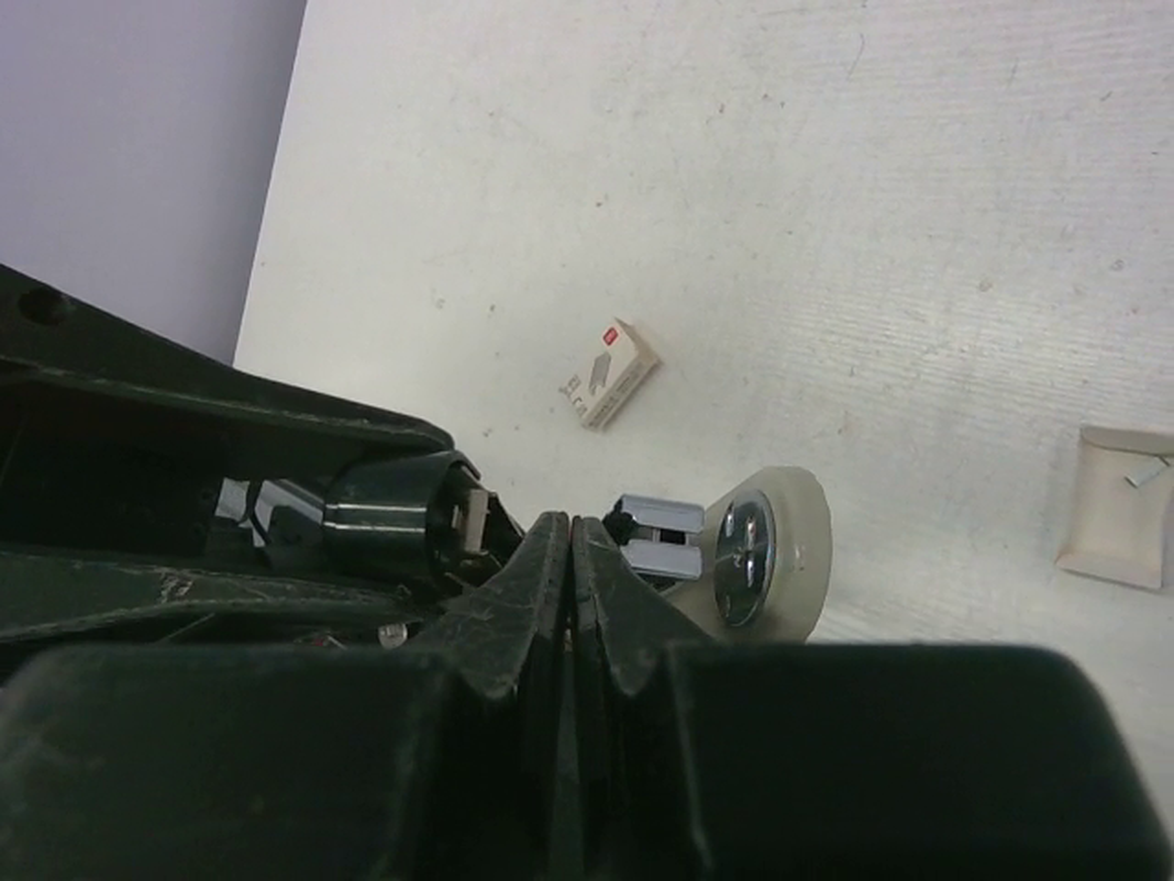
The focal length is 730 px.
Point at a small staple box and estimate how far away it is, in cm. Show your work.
Location: (626, 358)
Endpoints: (576, 411), (639, 337)
Size in pixels = sqrt((639 - 576)^2 + (411 - 337)^2) = 97 px
True size ≈ 5.2 cm
Distance = focal length * true size / size in pixels = 730 * 5.2 / 97 = 39.1 cm
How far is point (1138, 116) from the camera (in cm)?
25.9
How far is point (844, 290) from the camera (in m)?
0.322
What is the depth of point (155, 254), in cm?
66.6
